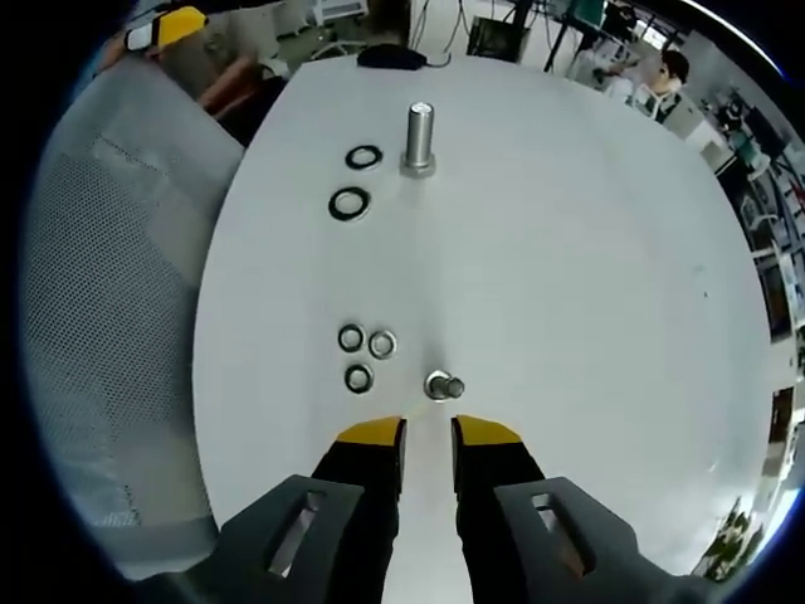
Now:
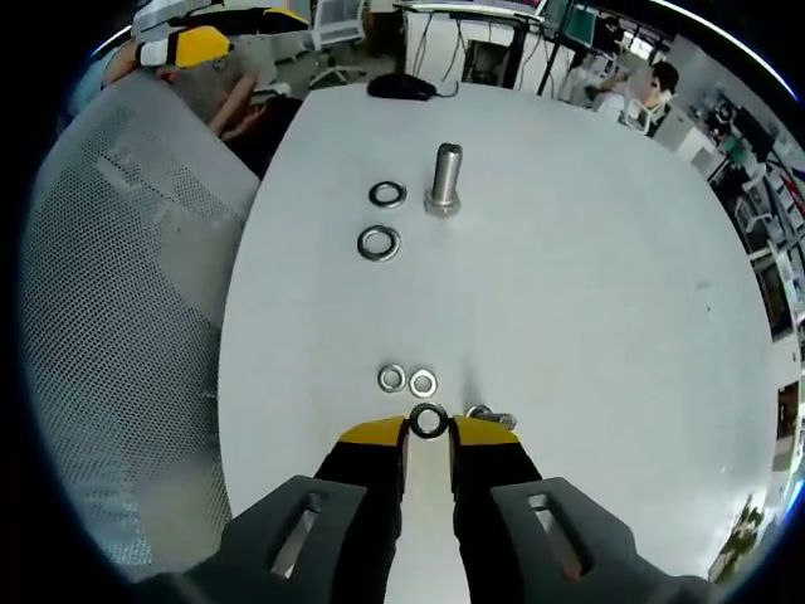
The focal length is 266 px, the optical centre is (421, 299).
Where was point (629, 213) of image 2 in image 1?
[622, 188]
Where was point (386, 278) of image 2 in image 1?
[355, 238]
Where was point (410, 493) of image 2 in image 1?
hidden
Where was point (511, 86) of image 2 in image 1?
[514, 61]
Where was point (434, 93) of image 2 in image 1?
[424, 63]
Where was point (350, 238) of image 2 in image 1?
[323, 199]
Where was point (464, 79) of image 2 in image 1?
[468, 54]
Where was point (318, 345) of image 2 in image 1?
[285, 304]
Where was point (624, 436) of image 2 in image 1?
[603, 419]
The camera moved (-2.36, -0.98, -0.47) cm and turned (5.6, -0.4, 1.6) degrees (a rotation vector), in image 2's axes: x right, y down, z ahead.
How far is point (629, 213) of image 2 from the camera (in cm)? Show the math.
Match in image 1: (622, 188)
Lens distortion: too large to triangulate
Depth by eye ≈ 26.1 cm
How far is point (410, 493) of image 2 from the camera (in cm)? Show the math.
Match in image 1: hidden, so can't triangulate
Depth by eye ≈ 14.1 cm
